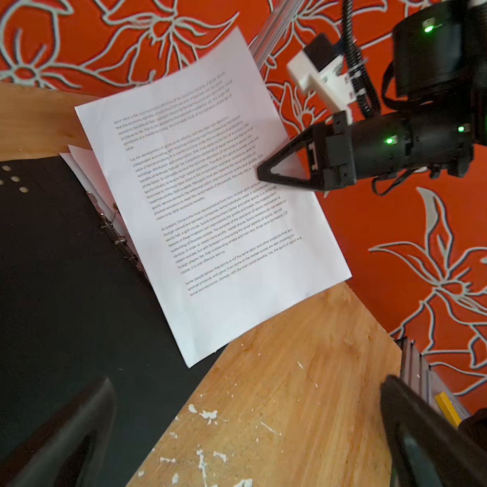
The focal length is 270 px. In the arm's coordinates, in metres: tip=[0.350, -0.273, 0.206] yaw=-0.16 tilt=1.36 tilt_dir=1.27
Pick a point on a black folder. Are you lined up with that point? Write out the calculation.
Black folder: pixel (2, 303)
Where the gripper would land if lowered vertically: (93, 486)
Error right in the picture ≈ -0.114 m
Error up in the picture ≈ 0.099 m
Picture right, in the arm's axes = (cos(yaw), sin(yaw)) = (cos(-0.16), sin(-0.16)) = (0.987, -0.159)
Picture up, in the arm's axes = (-sin(yaw), cos(yaw)) = (0.159, 0.987)
Move = error right × picture right + error up × picture up = -0.114 × (0.987, -0.159) + 0.099 × (0.159, 0.987) = (-0.097, 0.116) m
Goal = tip + move = (0.350, -0.273) + (-0.097, 0.116) = (0.253, -0.157) m
Distance to move = √((-0.097)² + 0.116²) = 0.151 m
Lined up (within 0.02 m)? 0.151 ≥ 0.02, so no
